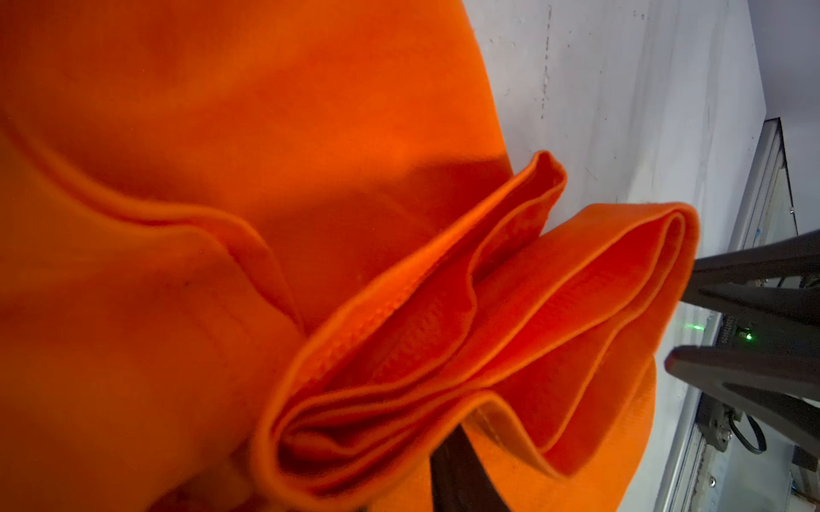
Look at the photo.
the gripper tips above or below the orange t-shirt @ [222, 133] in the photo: below
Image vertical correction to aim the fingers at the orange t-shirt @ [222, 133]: up
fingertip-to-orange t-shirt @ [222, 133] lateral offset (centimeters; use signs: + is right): -4.0
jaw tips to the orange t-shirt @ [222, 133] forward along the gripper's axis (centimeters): 0.6
